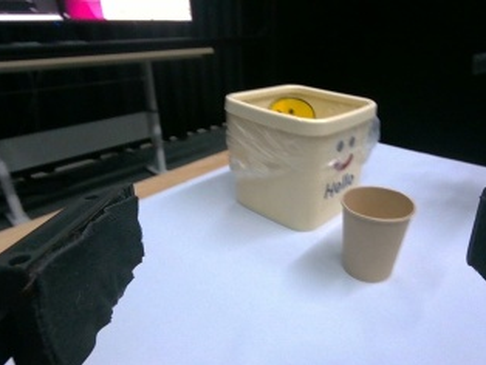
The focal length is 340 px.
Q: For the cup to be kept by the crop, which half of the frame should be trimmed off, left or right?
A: left
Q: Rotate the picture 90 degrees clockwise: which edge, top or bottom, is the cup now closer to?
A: bottom
